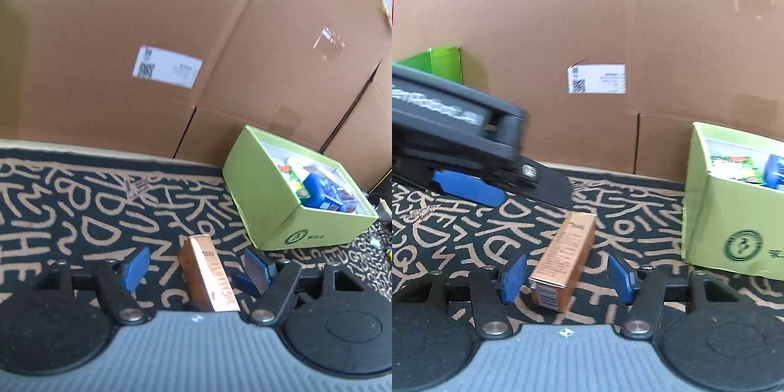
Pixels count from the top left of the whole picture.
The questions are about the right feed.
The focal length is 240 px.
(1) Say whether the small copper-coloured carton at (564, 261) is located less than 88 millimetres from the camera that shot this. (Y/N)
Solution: N
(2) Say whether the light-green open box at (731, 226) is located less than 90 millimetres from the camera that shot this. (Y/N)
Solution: N
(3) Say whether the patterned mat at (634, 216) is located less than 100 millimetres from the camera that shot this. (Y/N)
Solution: N
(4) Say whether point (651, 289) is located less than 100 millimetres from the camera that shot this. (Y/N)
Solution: Y
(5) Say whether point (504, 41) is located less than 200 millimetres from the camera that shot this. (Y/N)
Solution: N
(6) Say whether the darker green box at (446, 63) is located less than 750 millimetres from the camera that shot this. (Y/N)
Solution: Y
